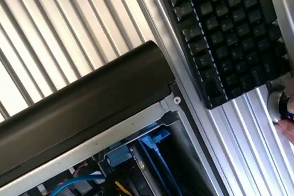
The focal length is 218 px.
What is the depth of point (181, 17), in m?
0.28
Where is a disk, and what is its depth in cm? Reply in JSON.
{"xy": [149, 175], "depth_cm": 17.8}
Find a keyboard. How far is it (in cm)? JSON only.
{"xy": [229, 35], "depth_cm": 27.7}
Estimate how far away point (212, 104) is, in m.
0.30
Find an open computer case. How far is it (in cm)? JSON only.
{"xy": [53, 128], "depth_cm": 14.3}
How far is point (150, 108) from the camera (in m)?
0.15
